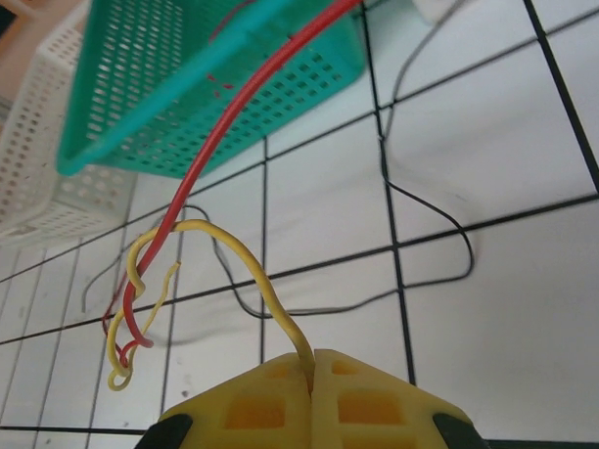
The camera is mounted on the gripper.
From where the picture was taken, the spot at [349, 157] is about twenty-seven centimetres away.
From the lens, the spot at [313, 238] is about twenty-six centimetres away.
The distance from the camera to the spot at [109, 299] comes out to thirty-nine centimetres.
The spot at [109, 299] and the spot at [313, 238] are twenty-five centimetres apart.
The camera sees the spot at [509, 20] at a depth of twenty-three centimetres.
The distance between the lens and the spot at [374, 62] is twenty-eight centimetres.
The camera sees the spot at [508, 133] at a depth of twenty-one centimetres.
Along the camera's viewing axis, the spot at [347, 62] is twenty-six centimetres out.
